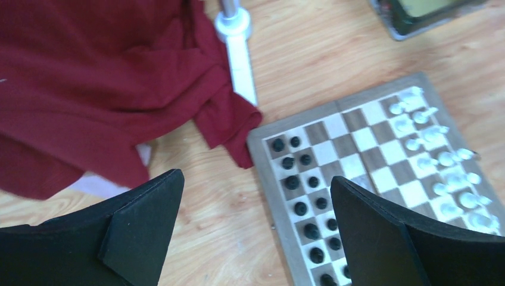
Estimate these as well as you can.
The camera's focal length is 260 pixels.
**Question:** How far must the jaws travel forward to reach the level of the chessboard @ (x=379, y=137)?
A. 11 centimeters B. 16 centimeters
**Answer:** B

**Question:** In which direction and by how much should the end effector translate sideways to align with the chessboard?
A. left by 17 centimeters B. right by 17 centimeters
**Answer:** B

